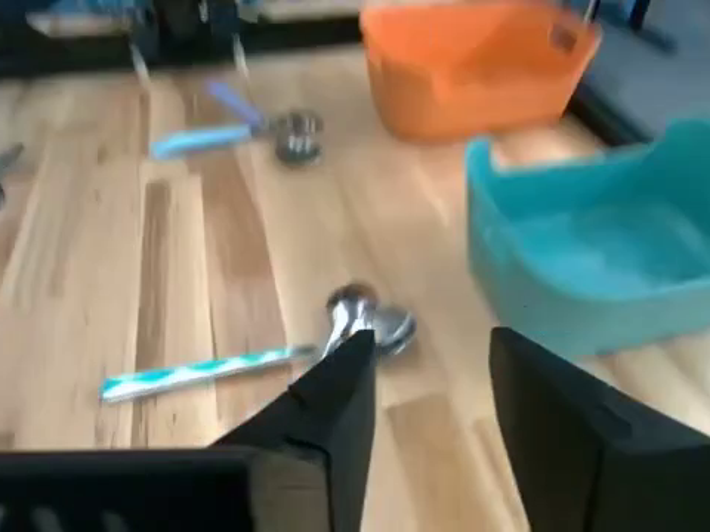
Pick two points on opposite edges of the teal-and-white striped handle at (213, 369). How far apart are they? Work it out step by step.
True size ≈ 12.0 cm
Opposite edges: (101, 392), (317, 348)
Size in the image = √((317 - 101)² + (392 - 348)²) = 220 px
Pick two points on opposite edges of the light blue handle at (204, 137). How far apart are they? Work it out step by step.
True size ≈ 9.0 cm
Opposite edges: (151, 150), (251, 127)
Size in the image = √((251 - 151)² + (150 - 127)²) = 103 px
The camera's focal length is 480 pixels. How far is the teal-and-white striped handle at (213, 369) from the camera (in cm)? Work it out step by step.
Distance from the camera = focal length × true size / size in the image = 480 × 12.0 / 220 = 26.2 cm
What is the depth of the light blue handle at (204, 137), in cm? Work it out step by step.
Distance from the camera = focal length × true size / size in the image = 480 × 9.0 / 103 = 41.9 cm
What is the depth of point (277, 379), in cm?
27.8
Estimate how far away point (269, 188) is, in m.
0.399
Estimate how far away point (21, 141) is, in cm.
43.4
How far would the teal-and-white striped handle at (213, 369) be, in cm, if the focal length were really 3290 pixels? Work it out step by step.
Distance from the camera = focal length × true size / size in the image = 3290 × 12.0 / 220 = 179.5 cm
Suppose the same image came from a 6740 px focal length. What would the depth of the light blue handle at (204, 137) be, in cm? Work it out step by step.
Distance from the camera = focal length × true size / size in the image = 6740 × 9.0 / 103 = 588.9 cm
